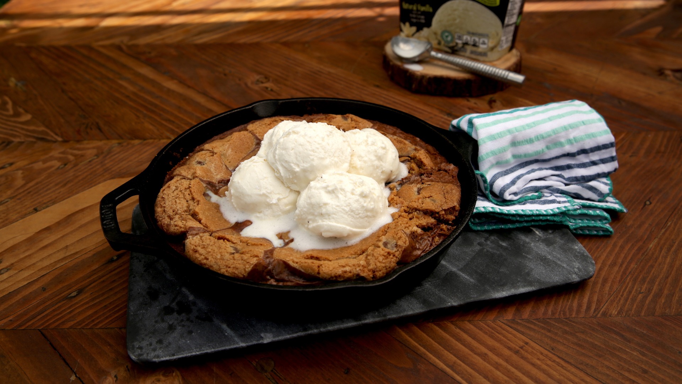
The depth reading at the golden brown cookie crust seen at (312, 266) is 48.3 cm.
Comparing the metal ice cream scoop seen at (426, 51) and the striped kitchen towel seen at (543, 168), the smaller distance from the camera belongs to the striped kitchen towel.
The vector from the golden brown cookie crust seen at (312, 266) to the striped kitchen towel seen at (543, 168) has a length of 24.9 cm.
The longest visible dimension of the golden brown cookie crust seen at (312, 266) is 23.5 cm.
